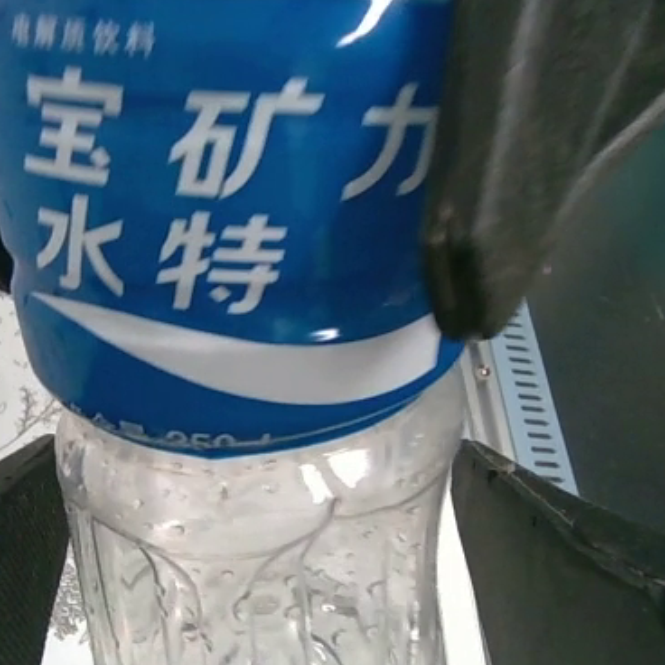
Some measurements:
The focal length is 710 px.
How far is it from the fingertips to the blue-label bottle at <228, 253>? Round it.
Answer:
I estimate 9cm.
